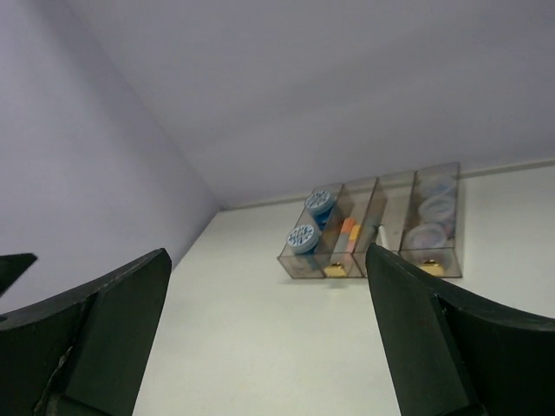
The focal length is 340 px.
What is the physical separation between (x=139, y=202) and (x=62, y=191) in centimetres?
18.8

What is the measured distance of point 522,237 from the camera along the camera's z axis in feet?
1.661

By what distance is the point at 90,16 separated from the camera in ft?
2.796

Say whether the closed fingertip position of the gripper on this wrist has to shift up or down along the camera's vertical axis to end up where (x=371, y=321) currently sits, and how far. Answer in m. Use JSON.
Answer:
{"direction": "down", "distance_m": 0.150}

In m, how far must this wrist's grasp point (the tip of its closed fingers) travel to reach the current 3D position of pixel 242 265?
0.674

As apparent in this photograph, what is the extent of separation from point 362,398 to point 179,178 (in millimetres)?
797

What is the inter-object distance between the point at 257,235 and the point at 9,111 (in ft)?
1.993

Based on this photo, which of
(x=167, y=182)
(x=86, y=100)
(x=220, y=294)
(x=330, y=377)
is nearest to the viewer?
(x=330, y=377)

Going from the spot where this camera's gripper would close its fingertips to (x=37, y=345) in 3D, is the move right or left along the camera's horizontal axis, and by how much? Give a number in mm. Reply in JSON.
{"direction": "left", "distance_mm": 44}

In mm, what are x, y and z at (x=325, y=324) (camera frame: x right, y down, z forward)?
(76, 187, 560)

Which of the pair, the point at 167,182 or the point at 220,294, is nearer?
the point at 220,294

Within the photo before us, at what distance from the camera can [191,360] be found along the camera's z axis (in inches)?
25.49

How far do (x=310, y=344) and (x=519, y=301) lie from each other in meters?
0.299

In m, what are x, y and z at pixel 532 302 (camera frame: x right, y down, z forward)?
(0.322, 0.117, 0.430)

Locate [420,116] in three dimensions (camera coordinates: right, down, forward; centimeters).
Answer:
(27.7, -18.5, 66.9)

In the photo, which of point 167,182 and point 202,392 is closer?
point 202,392

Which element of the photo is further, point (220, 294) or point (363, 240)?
point (220, 294)

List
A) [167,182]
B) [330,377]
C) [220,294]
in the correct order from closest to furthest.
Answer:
[330,377] → [220,294] → [167,182]

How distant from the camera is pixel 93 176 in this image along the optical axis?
84.5cm

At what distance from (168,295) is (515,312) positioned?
2.881ft

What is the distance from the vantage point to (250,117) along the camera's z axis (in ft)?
2.796

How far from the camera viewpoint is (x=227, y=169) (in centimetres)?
102.3

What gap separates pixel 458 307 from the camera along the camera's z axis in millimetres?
80

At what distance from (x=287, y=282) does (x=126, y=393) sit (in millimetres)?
590

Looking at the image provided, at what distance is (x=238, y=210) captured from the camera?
1.053 m

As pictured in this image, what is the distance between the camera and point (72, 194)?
2.642 feet

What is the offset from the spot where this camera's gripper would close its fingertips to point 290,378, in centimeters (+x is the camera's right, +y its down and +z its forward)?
(2.3, 23.4, 36.6)
